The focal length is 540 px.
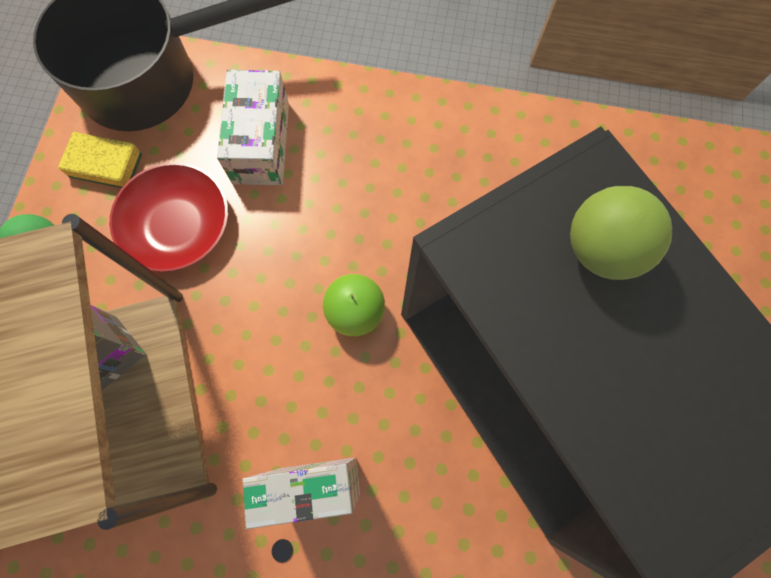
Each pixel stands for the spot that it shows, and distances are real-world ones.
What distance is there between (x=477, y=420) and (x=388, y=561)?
18.5cm

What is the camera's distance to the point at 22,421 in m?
0.404

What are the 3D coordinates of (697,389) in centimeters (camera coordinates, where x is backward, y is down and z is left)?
(-39.0, 7.3, -22.5)

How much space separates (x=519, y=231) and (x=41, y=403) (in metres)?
0.388

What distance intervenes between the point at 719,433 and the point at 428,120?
1.751 ft

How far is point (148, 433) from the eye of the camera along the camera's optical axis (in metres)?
0.623

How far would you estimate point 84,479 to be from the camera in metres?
0.394

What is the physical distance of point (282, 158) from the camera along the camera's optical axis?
722 millimetres

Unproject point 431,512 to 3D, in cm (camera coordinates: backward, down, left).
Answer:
(-61.7, 25.5, -5.3)

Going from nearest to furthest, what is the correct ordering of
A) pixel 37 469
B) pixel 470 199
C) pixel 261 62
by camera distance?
1. pixel 37 469
2. pixel 470 199
3. pixel 261 62

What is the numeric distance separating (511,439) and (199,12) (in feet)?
2.125

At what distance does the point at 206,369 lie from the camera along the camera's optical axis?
0.659 meters

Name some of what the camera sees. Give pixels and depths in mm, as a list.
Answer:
- ball (621,232): 356 mm
- box (301,493): 449 mm

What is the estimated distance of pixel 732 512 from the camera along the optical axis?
1.206 feet

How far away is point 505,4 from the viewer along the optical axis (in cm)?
187.3

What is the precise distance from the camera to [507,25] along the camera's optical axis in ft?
6.066

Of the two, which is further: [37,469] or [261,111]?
[261,111]
